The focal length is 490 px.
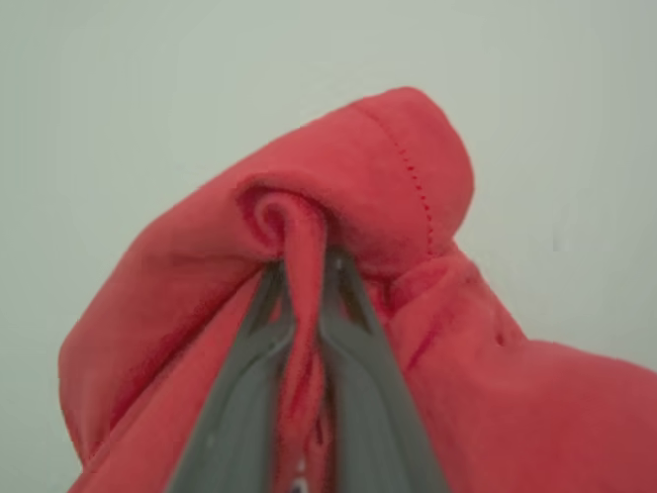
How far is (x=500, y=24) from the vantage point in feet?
1.349

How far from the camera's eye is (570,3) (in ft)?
1.329

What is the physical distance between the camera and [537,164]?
0.433 meters

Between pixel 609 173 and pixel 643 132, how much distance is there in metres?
0.044

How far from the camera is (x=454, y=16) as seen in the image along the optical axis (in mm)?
411

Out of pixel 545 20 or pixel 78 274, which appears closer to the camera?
pixel 545 20

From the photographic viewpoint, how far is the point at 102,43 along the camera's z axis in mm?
427

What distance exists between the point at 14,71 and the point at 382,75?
0.349 metres

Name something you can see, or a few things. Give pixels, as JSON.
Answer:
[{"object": "garment", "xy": [380, 187]}]

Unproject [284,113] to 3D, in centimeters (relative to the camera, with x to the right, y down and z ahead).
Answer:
(-4.0, -12.1, 43.4)

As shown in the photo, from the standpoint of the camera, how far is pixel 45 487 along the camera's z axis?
1.737ft

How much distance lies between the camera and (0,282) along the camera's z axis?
0.481 meters

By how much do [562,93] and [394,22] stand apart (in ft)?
0.515

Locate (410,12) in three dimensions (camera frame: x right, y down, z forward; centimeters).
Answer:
(6.9, -20.0, 41.2)

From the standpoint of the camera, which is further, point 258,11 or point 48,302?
point 48,302

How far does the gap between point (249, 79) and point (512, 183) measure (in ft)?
0.829

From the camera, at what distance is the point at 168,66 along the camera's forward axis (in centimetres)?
43.0
